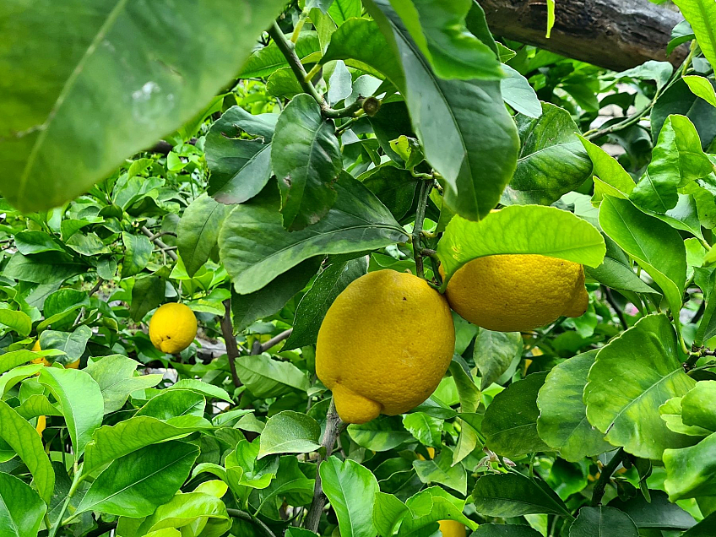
The large yellow lemon near (383,344) sits 42.7 cm from the camera.
Width-wise, the green leaf near (288,249) comes in at 4.4 cm.
The large yellow lemon near (383,344) has a width of 8.1 cm.
The green leaf near (288,249) lies at roughly 40.9 cm from the camera.
Measured in 3D, the distance from the light green leaf near (520,237) to the large yellow lemon near (383,344) is 10.3 cm.
